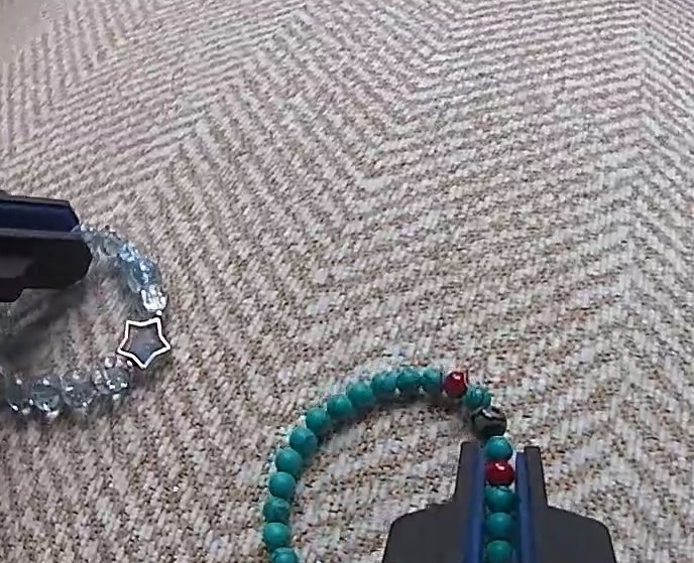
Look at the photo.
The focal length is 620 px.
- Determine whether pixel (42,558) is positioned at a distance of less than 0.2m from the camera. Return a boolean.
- true
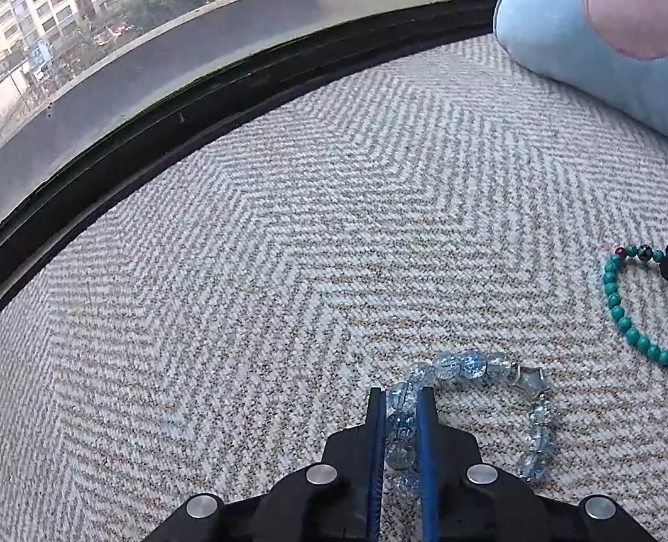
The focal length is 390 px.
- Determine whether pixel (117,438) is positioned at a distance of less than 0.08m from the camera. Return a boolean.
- false
